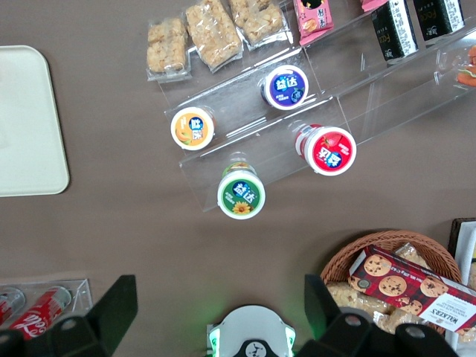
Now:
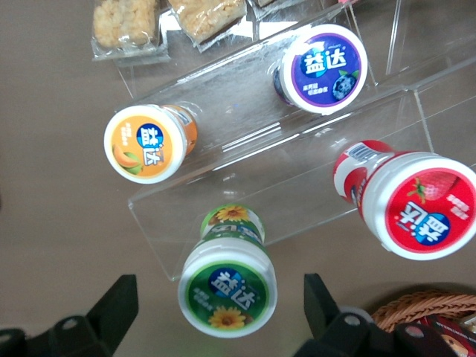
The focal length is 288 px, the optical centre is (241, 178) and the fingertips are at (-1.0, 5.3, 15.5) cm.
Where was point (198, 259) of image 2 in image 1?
[226, 178]
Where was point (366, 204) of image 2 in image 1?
[305, 151]
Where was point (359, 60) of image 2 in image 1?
[304, 82]
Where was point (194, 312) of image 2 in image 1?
[225, 206]
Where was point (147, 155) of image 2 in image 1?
[194, 134]
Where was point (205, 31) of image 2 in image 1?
[217, 61]
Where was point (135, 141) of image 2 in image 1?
[188, 126]
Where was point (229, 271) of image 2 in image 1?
[242, 183]
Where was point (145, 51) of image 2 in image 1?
[180, 74]
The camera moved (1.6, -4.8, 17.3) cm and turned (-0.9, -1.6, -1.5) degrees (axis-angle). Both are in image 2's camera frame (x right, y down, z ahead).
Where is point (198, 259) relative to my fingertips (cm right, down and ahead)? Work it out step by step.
Match in image 1: (226, 178)
Lens distortion: small
Without the rotation = (226, 178) rotated by (0.9, 1.6, 1.5) degrees = (234, 173)
Disparity in y = 173 - 259 = -86 px
Pixels from centre = 173 - 178 = -5 px
Depth = (focal length * move down - pixels from centre * move ahead) / disparity = (288 * (-4.8) - (-5) * 17.3) / (-86) = (-1382.4 - (-86.5)) / (-86) = -1295.9 / (-86) = 15.1 cm
Right of the camera = (x - centre x) * depth / focal length = (198 - 241) * 15.1 / 288 = -2.3 cm
Down from the camera = (y - centre y) * depth / focal length = (259 - 178) * 15.1 / 288 = 4.2 cm
Offset = (right, down, depth) - fingertips = (-2.3, 4.2, 15.1) - (-1.0, 5.3, 15.5) = (-1.3, -1.1, -0.4) cm
Between the fingers? maybe
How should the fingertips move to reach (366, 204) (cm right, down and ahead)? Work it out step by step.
Match in image 1: (305, 151)
Lens distortion: small
Without the rotation = (305, 151) rotated by (0.9, 1.6, 1.5) degrees = (314, 148)
Disparity in y = 148 - 204 = -56 px
Pixels from centre = 148 - 178 = -30 px
Depth = (focal length * move down - pixels from centre * move ahead) / disparity = (288 * (-4.8) - (-30) * 17.3) / (-56) = (-1382.4 - (-519)) / (-56) = -863.4 / (-56) = 15.4 cm
Right of the camera = (x - centre x) * depth / focal length = (366 - 241) * 15.4 / 288 = 6.7 cm
Down from the camera = (y - centre y) * depth / focal length = (204 - 178) * 15.4 / 288 = 1.4 cm
Offset = (right, down, depth) - fingertips = (6.7, 1.4, 15.4) - (-1.0, 5.3, 15.5) = (7.7, -3.9, -0.1) cm
Between the fingers? no
